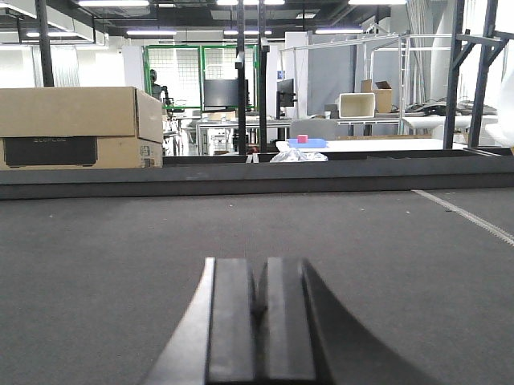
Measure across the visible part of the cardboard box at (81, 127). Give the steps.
Real size ~ 20.9 cm
Endpoints: (81, 87), (81, 168)
Apparent size = 168 - 87 = 81 px
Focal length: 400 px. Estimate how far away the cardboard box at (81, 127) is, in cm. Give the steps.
Distance from the camera = focal length * real size / apparent size = 400 * 20.9 / 81 = 103.2 cm
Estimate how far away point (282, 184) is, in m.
1.055
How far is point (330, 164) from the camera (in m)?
1.047
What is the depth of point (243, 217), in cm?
84.9
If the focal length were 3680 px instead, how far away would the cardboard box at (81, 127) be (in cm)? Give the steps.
Distance from the camera = focal length * real size / apparent size = 3680 * 20.9 / 81 = 949.5 cm
